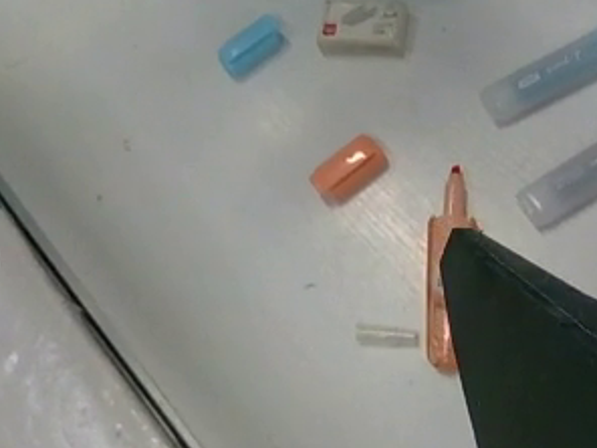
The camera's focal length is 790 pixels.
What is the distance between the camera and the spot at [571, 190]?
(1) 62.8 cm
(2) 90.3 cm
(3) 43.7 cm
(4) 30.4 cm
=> (3)
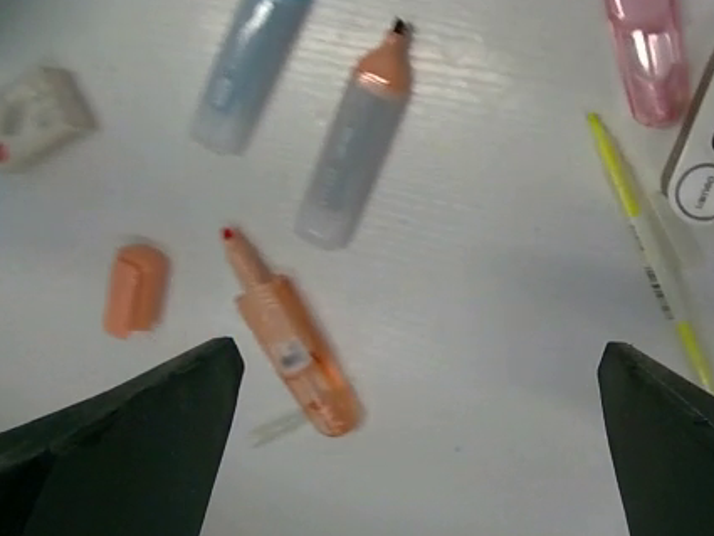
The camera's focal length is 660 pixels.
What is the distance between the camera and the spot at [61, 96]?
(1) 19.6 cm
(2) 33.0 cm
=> (2)
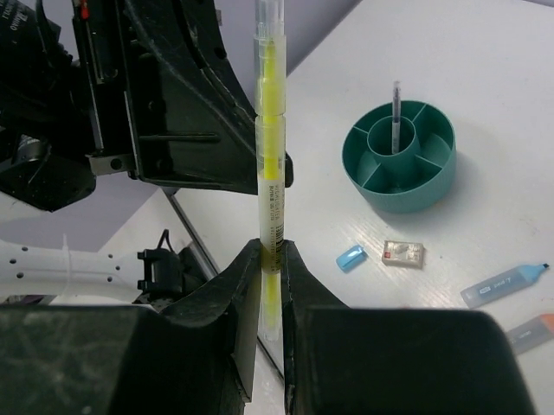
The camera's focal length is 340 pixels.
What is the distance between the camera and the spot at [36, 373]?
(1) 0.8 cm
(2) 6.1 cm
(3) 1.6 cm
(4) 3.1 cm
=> (4)
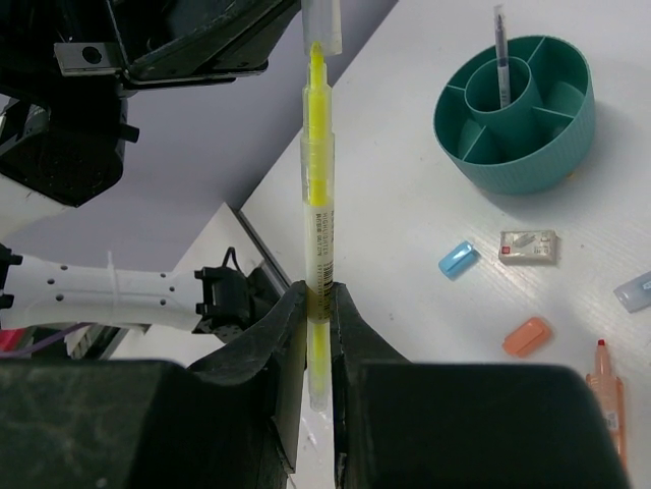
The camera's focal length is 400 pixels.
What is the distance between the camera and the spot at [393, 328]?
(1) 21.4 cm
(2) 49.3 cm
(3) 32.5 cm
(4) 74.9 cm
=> (2)
